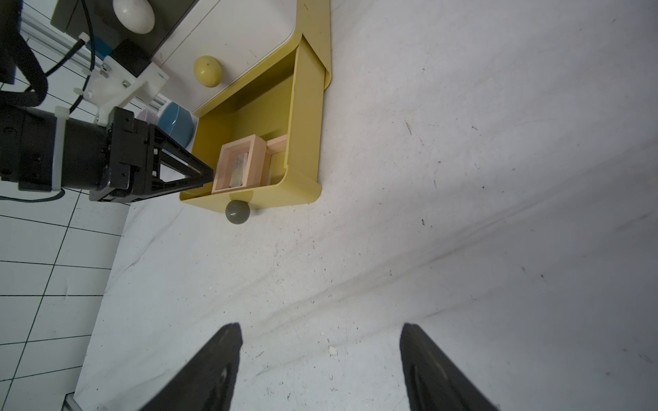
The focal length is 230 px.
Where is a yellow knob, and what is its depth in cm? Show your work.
Pixel: (206, 64)
Endpoints: (196, 77), (220, 65)
Apparent size = √((220 - 196)² + (77 - 65)²) = 27 px
Actual size ≈ 2.8 cm
Distance from the camera = focal length × actual size / apparent size = 230 × 2.8 / 27 = 23.9 cm
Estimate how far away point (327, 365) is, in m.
0.20
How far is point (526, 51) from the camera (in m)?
0.18
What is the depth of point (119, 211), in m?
0.61
